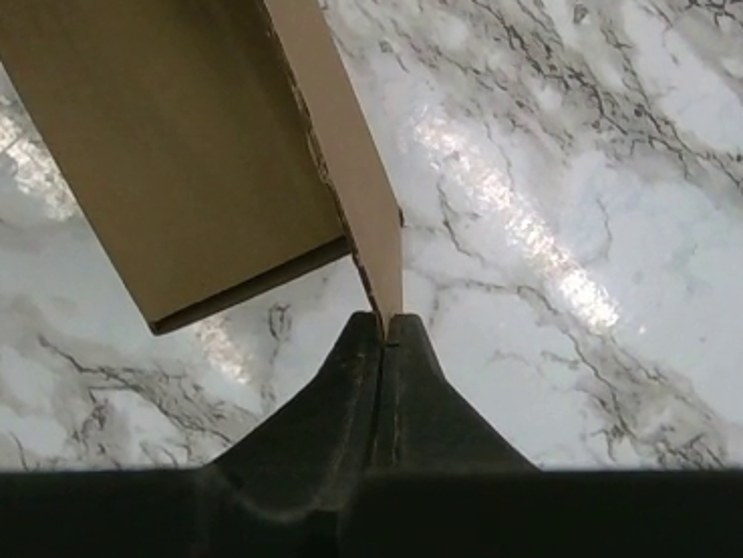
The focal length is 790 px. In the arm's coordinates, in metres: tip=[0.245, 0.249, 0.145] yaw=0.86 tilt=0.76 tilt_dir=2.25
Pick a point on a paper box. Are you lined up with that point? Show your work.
Paper box: at (113, 41)
Going straight down, the gripper lands at: (339, 236)
Offset right in the image ≈ -0.051 m
Offset up in the image ≈ 0.056 m
Image right, in the arm's axes = (cos(yaw), sin(yaw)) = (cos(0.86), sin(0.86)) = (0.652, 0.758)
Image up, in the arm's axes = (-sin(yaw), cos(yaw)) = (-0.758, 0.652)
Move = offset right × image right + offset up × image up = -0.051 × (0.652, 0.758) + 0.056 × (-0.758, 0.652) = (-0.076, -0.002) m
Target = tip + move = (0.245, 0.249) + (-0.076, -0.002) = (0.169, 0.247) m
Length of the move = √((-0.076)² + (-0.002)²) = 0.076 m
Lined up (within 0.02 m)? 0.076 ≥ 0.02, so no
